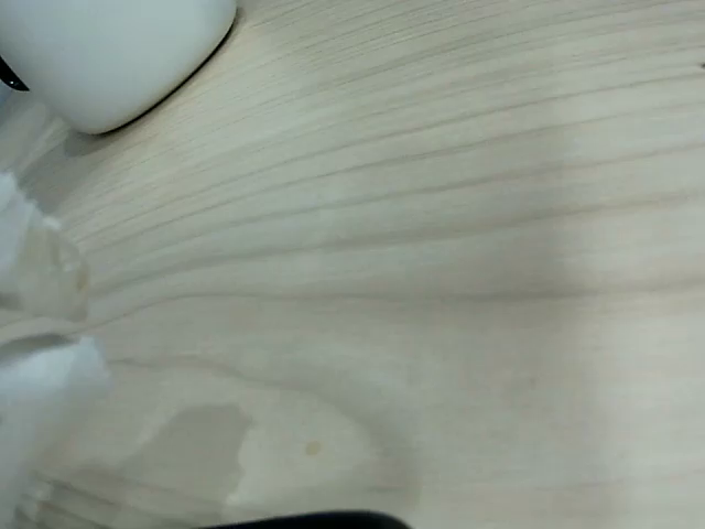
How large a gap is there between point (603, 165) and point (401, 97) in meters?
0.050

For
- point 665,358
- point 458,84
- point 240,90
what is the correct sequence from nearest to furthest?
1. point 665,358
2. point 458,84
3. point 240,90

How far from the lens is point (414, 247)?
0.314ft

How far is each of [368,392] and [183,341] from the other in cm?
4.2

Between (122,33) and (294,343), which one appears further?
(122,33)

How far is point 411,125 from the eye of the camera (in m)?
0.116

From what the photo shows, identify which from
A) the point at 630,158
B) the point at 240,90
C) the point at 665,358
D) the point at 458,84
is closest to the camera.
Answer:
the point at 665,358

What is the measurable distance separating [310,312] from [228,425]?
2.1cm

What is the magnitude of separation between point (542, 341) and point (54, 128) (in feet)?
0.918

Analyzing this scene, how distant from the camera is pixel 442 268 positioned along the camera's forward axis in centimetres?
9.1

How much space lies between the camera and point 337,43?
15.8 cm

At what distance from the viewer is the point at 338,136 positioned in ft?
0.415

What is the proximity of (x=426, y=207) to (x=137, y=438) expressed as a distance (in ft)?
0.199

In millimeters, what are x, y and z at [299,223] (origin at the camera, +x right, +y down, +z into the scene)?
(-15, -10, 114)

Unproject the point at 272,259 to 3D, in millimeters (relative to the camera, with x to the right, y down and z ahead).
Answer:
(-19, -4, 111)

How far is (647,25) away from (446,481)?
88 mm

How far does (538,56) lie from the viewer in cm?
11.2

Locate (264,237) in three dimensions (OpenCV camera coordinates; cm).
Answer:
(-2.1, -0.8, 11.7)

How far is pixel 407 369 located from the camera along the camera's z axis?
0.270 feet

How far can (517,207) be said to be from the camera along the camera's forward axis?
91 millimetres

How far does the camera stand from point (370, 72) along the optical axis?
138 mm

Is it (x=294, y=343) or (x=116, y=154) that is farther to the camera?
(x=116, y=154)

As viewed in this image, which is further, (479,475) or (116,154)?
(116,154)
